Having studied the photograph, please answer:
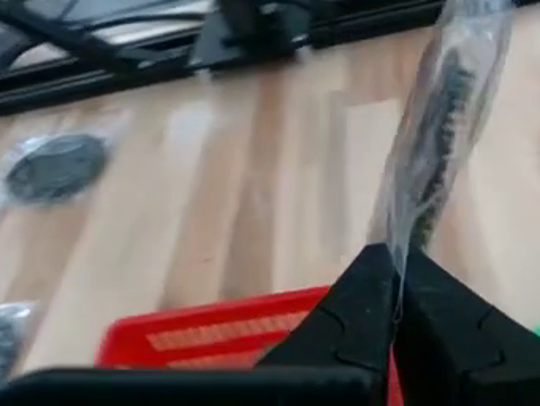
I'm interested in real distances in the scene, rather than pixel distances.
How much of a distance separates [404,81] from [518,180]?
15.0 cm

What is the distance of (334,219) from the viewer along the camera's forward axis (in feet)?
1.16

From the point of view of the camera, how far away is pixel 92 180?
0.48m

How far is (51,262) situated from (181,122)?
0.17m

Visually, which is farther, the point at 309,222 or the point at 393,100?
the point at 393,100

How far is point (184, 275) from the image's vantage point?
369 millimetres

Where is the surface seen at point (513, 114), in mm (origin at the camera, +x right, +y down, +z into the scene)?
(184, -66, 362)

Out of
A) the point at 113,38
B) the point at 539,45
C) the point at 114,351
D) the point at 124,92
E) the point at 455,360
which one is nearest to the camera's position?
the point at 455,360

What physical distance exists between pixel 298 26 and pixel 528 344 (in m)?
0.48

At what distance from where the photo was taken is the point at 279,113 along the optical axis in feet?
1.50

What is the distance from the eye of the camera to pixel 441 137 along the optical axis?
10.4cm

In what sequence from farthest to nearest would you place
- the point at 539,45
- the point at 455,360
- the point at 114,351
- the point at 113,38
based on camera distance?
the point at 113,38, the point at 539,45, the point at 114,351, the point at 455,360

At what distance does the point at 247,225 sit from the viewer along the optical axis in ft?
1.25

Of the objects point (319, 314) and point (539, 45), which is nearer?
point (319, 314)

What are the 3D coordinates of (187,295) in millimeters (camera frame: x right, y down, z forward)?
(-53, 61, 355)

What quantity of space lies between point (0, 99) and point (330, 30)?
0.39 meters

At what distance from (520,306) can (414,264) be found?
214mm

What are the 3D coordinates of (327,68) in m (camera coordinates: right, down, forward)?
(0.056, -0.128, 0.482)

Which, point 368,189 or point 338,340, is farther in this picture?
point 368,189

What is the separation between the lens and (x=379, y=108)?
1.373ft

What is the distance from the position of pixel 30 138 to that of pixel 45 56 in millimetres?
165

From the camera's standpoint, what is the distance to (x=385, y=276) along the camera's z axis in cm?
8.6

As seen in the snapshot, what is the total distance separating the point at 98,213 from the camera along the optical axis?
17.57 inches
